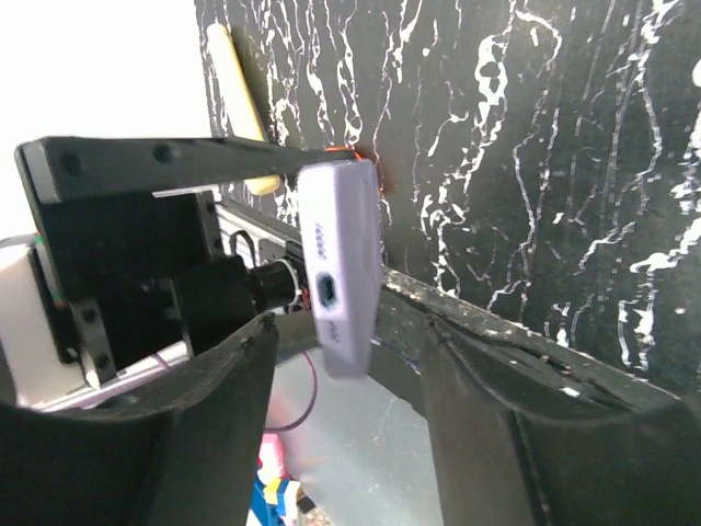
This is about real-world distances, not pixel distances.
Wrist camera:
The distance of the spot at (440, 227) from the spot at (260, 421) is about 11 inches.
The spot at (21, 172) is at a depth of 6 inches.
Looking through the camera, the spot at (440, 227) is about 14 inches away.
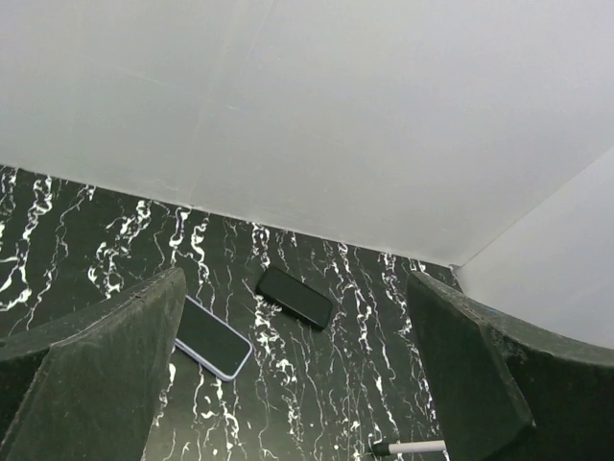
The distance of the spot at (351, 285) from the spot at (539, 118) is about 20 inches.
The spot at (539, 118) is at a depth of 29 inches.
Looking through the camera, the spot at (351, 285) is about 33 inches away.
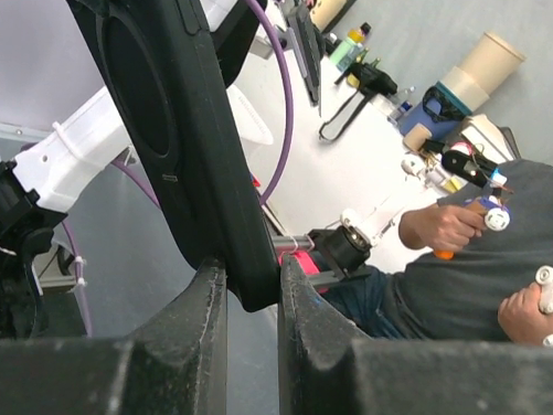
The distance of the spot at (117, 247) from the spot at (316, 219) is about 77 inches.
The spot at (425, 91) is at a depth of 98 inches.
Looking through the camera, the spot at (318, 4) is about 105 inches away.
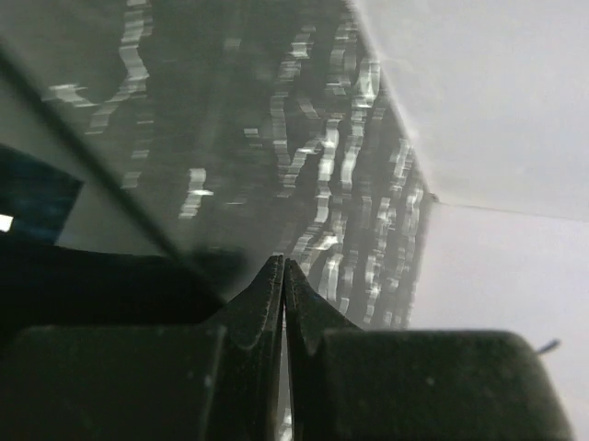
The distance of the spot at (393, 223) from the spot at (409, 28) is about 7 inches.
The spot at (510, 16) is at a depth of 8 inches.
Looking through the camera, the spot at (479, 265) is about 21 inches away.
